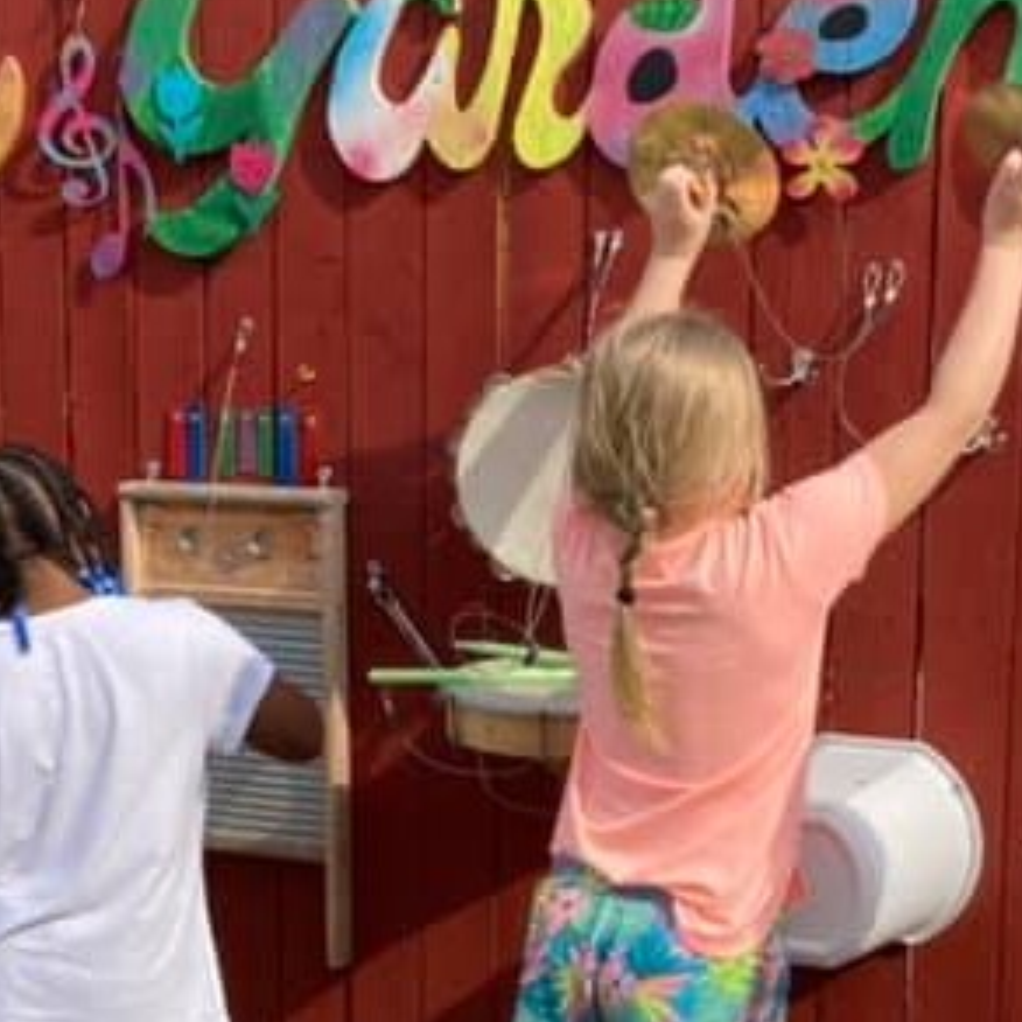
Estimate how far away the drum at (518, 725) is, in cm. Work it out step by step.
Endpoints: (446, 721), (575, 732)
True size ≈ 18.7 cm
Apparent size = √((575 - 446)² + (732 - 721)²) = 129 px
Focal length ≈ 2550 px
Depth = focal length × true size / apparent size = 2550 × 18.7 / 129 = 369.7 cm
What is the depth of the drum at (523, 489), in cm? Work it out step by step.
Endpoints: (547, 366), (529, 585)
True size ≈ 33.5 cm
Apparent size = √((547 - 529)² + (585 - 366)²) = 220 px
Depth = focal length × true size / apparent size = 2550 × 33.5 / 220 = 388.3 cm
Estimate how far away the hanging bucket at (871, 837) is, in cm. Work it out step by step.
Endpoints: (837, 733), (837, 970)
True size ≈ 32.4 cm
Apparent size = 970 - 733 = 237 px
Depth = focal length × true size / apparent size = 2550 × 32.4 / 237 = 348.6 cm
